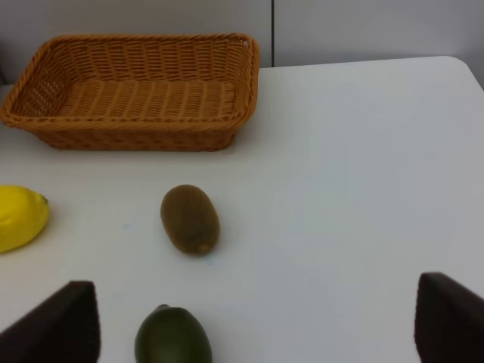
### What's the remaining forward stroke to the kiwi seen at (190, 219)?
10.9 inches

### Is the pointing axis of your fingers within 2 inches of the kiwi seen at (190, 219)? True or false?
False

